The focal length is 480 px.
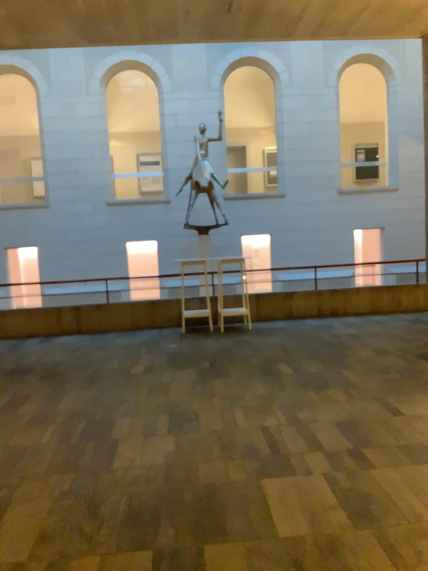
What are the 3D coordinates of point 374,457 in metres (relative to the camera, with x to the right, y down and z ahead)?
(1.09, 1.20, 3.23)

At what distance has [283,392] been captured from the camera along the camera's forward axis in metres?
4.55

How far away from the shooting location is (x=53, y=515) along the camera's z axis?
8.90ft

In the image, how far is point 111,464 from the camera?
129 inches

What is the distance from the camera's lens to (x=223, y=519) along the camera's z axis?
2.61 meters

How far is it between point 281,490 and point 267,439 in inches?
28.3

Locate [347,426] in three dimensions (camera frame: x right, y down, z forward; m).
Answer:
(1.06, 1.15, 3.74)

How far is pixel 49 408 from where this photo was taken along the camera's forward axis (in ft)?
14.5

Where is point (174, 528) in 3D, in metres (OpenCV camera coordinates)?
(-0.21, 1.33, 2.55)

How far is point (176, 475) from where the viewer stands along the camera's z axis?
3094 mm

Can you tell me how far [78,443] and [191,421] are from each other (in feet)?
3.00

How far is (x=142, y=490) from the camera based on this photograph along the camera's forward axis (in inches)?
115

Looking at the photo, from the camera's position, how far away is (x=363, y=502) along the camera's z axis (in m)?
2.71

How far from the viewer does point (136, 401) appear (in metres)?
4.49
